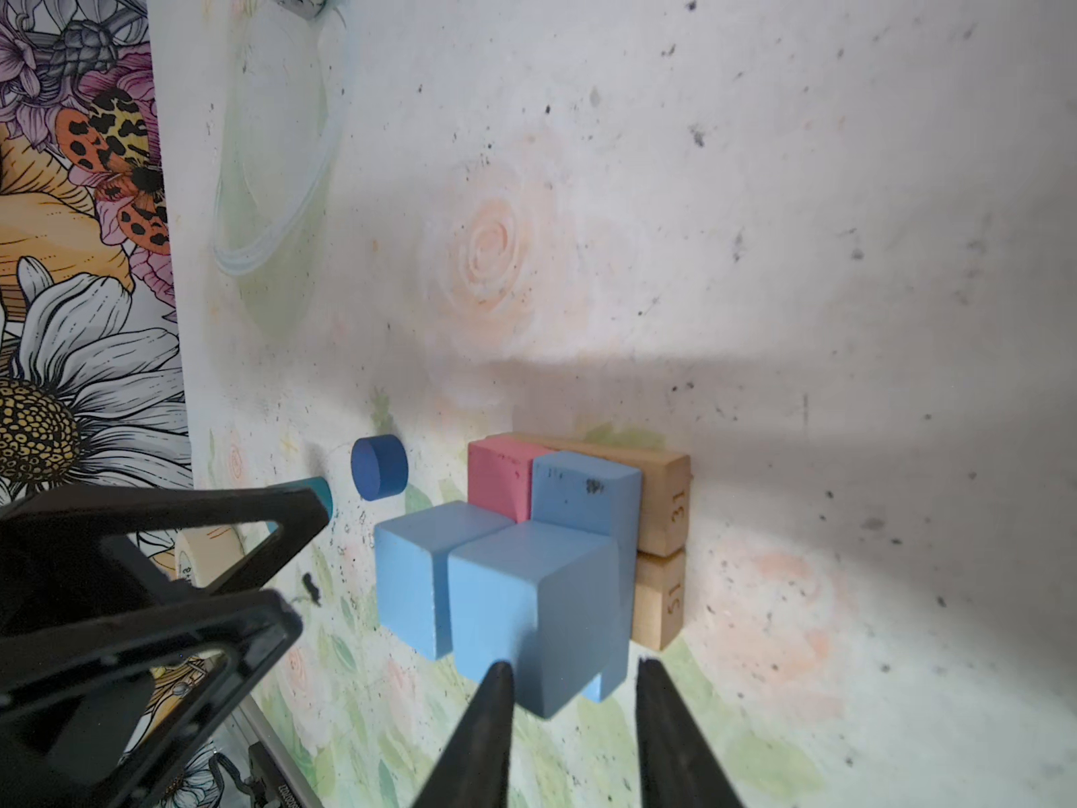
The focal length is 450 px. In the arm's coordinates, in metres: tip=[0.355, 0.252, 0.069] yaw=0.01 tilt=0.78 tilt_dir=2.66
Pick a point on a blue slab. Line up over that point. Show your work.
Blue slab: pixel (530, 579)
Going straight down, the gripper lands at: (586, 673)
Offset right in the picture ≈ -0.008 m
Offset up in the picture ≈ 0.021 m
Picture right, in the arm's axes = (cos(yaw), sin(yaw)) = (cos(0.01), sin(0.01)) = (1.000, 0.010)
Picture up, in the arm's axes = (-sin(yaw), cos(yaw)) = (-0.010, 1.000)
Move = offset right × picture right + offset up × picture up = -0.008 × (1.000, 0.010) + 0.021 × (-0.010, 1.000) = (-0.008, 0.021) m
Target = tip + move = (0.355, 0.252) + (-0.008, 0.021) = (0.347, 0.273) m
Distance to move = √((-0.008)² + 0.021²) = 0.022 m
Lined up to begin with (within 0.02 m)? 0.022 ≥ 0.02, so no
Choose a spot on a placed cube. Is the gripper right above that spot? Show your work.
Placed cube: pixel (503, 458)
Going straight down, the gripper lands at: (586, 673)
Offset right in the picture ≈ -0.048 m
Offset up in the picture ≈ 0.035 m
Picture right, in the arm's axes = (cos(yaw), sin(yaw)) = (cos(0.01), sin(0.01)) = (1.000, 0.010)
Picture up, in the arm's axes = (-sin(yaw), cos(yaw)) = (-0.010, 1.000)
Move = offset right × picture right + offset up × picture up = -0.048 × (1.000, 0.010) + 0.035 × (-0.010, 1.000) = (-0.048, 0.035) m
Target = tip + move = (0.355, 0.252) + (-0.048, 0.035) = (0.307, 0.287) m
Distance to move = √((-0.048)² + 0.035²) = 0.059 m
Lined up (within 0.02 m)? 0.059 ≥ 0.02, so no
